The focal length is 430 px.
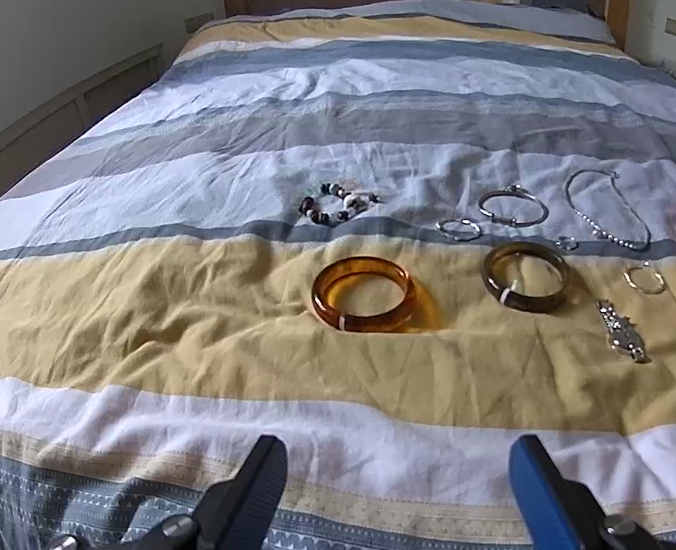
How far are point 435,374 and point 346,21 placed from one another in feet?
4.934

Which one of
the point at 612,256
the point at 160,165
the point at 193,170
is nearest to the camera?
the point at 612,256

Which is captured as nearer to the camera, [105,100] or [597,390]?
[597,390]

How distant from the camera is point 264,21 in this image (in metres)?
1.458

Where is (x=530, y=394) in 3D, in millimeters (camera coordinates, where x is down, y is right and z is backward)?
(70, 114, -227)

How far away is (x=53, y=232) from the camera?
0.489m

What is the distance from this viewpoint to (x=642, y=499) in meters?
0.163

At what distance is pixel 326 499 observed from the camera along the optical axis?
0.193 meters

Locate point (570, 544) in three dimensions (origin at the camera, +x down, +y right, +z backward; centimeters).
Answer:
(5.0, 4.3, -5.9)

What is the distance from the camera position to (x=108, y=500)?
8.06 inches

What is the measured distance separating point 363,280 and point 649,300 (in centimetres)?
23.6

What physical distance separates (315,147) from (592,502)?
0.518 metres

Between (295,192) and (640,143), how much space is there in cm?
49.6

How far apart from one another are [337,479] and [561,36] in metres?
1.623

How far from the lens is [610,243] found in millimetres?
334

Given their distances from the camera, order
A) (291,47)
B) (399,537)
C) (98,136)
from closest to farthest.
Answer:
(399,537), (98,136), (291,47)

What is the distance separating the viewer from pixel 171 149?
0.630 m

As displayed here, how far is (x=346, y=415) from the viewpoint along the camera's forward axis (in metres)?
0.230

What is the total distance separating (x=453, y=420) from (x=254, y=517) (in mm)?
167

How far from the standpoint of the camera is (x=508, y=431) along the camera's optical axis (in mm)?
213

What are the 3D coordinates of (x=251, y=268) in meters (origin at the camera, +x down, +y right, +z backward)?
(-0.006, -0.073, -0.352)

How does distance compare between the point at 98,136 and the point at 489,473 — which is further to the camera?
the point at 98,136

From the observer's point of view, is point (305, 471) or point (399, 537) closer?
point (399, 537)
